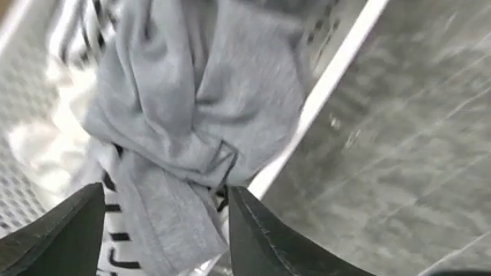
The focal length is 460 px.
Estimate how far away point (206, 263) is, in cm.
26.2
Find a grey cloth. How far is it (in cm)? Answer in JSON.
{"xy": [202, 80], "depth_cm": 26.4}
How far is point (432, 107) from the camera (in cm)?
31.1
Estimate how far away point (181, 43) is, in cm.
25.7
